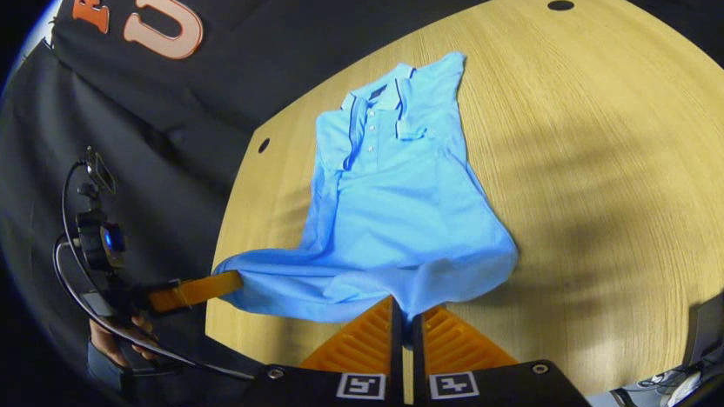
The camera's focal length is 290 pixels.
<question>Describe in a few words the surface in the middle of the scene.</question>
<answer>A light wood-grain tabletop.</answer>
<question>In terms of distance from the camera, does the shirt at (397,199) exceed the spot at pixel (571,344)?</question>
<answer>Yes</answer>
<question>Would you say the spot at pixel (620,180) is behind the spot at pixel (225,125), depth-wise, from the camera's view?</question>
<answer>No</answer>
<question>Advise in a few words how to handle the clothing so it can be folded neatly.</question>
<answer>Grip the hem edges and smooth gently.</answer>
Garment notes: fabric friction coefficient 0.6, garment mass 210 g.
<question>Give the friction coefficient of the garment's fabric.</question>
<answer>0.6</answer>
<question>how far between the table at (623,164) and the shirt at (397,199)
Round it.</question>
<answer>10 inches</answer>
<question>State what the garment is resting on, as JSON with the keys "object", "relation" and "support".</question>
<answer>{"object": "shirt", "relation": "on", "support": "table"}</answer>
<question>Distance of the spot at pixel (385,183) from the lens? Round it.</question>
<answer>14 inches</answer>
